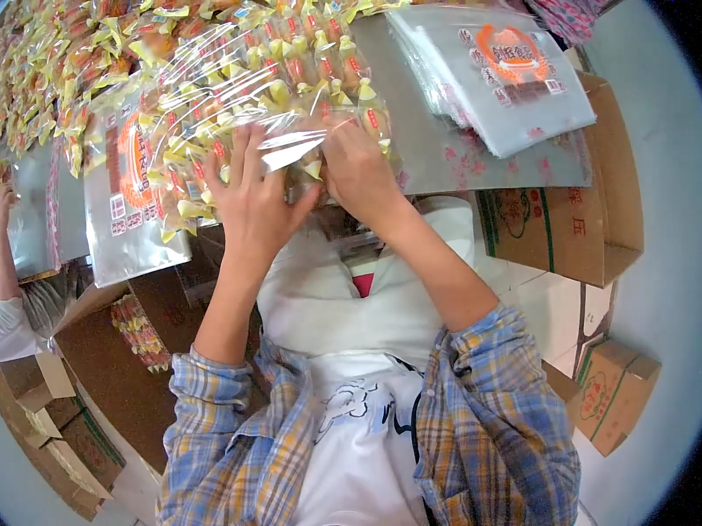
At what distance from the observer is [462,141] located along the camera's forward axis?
37.6 cm

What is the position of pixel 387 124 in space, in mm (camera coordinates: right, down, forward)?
(49, -172, 304)

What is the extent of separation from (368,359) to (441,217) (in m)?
0.278

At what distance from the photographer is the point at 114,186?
0.320 metres

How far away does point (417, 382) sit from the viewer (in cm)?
34.1

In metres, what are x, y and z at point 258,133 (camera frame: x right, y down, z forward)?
(-0.101, -0.145, 0.264)

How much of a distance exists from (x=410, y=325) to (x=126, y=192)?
0.541 metres

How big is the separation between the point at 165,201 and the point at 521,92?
614 millimetres

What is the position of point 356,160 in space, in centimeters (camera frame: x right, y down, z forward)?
(0.7, -10.8, 27.2)

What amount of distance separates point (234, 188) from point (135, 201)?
234 mm

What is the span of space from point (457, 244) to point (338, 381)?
313 mm

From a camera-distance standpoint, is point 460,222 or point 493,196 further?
point 493,196

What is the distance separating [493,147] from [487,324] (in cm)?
25.7

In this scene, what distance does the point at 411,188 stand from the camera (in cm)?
37.8

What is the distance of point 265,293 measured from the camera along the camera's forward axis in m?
0.469

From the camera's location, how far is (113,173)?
31.7 centimetres

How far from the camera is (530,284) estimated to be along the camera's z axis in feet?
3.587

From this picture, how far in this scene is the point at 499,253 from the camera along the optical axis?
0.968 m

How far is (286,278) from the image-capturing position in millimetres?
457
